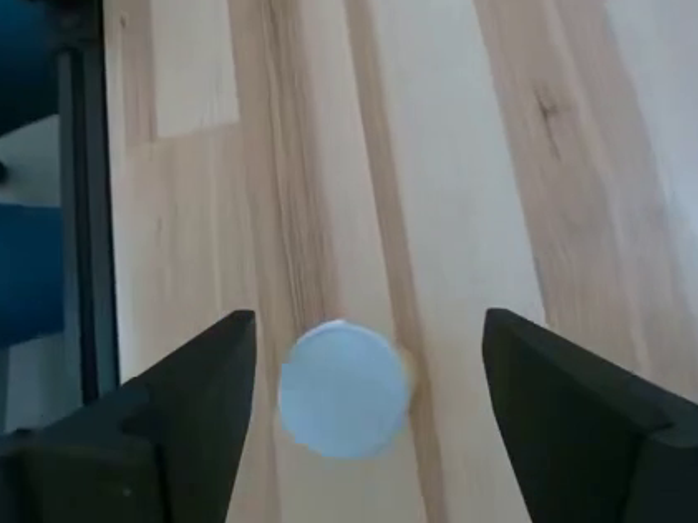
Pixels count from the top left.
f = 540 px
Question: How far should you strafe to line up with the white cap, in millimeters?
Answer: 3 left

